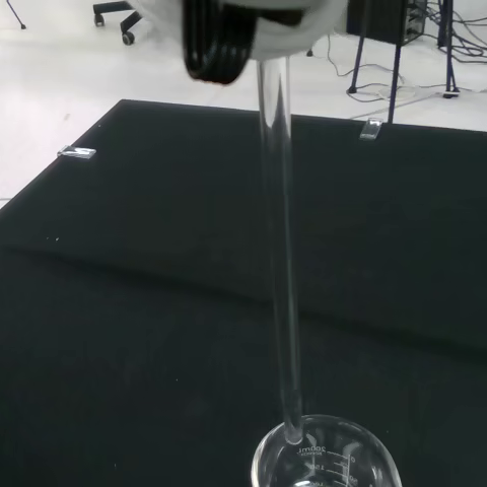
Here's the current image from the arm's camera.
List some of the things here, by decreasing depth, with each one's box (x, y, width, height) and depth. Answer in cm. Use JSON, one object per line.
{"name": "black computer case", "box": [347, 0, 80, 45], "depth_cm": 251.1}
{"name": "clear plastic clip", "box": [57, 145, 39, 14], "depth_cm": 75.1}
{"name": "clear plastic clip", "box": [360, 119, 22, 22], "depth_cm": 71.6}
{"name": "clear glass beaker", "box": [251, 415, 151, 72], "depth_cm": 32.2}

